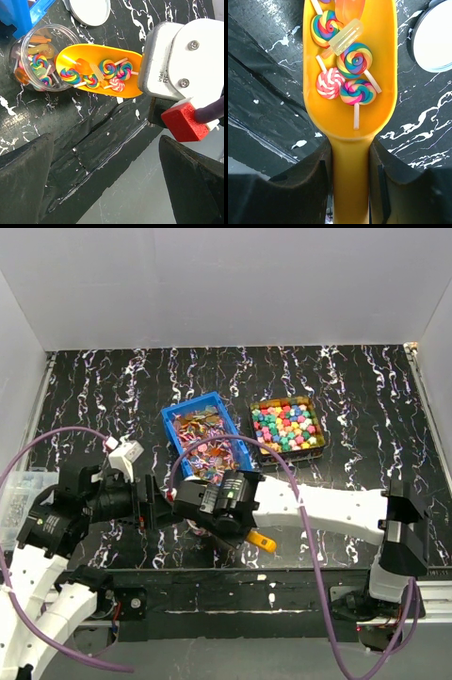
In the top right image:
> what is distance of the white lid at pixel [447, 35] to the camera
~230 mm.
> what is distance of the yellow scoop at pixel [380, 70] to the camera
~140 mm.
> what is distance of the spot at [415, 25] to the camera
~220 mm.
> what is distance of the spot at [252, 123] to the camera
~271 mm.
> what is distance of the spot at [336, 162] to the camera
~120 mm.
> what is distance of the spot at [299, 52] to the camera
~223 mm.
